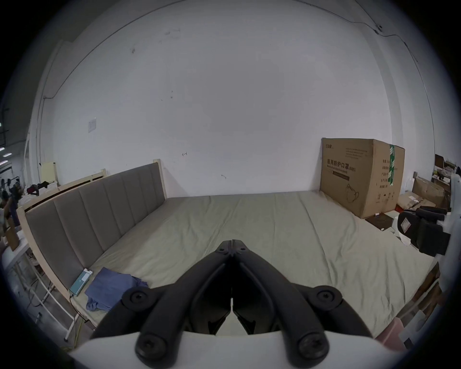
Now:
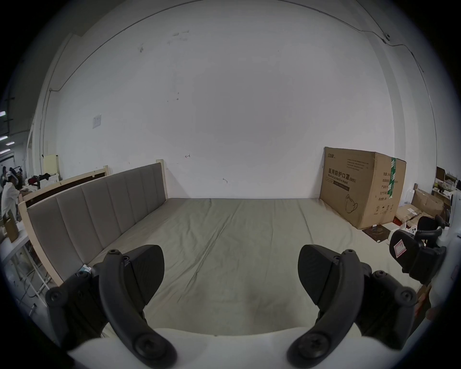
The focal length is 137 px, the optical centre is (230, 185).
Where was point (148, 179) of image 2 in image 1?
[146, 179]
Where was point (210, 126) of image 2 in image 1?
[206, 123]
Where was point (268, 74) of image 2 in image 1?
[261, 68]
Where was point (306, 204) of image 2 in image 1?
[307, 196]
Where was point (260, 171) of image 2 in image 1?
[259, 165]
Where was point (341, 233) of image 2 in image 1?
[343, 222]
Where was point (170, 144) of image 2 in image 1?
[166, 143]
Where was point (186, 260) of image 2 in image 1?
[187, 258]
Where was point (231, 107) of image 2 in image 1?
[226, 102]
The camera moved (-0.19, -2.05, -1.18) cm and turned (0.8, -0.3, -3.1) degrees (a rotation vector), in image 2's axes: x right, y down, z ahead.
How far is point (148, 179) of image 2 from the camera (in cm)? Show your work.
Same point in image 1: (146, 179)
Lens distortion: too large to triangulate
Estimated depth ≈ 94.0 cm
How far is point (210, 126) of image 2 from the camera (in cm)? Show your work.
Same point in image 1: (206, 123)
Lens distortion: too large to triangulate
Estimated depth ≈ 107.7 cm
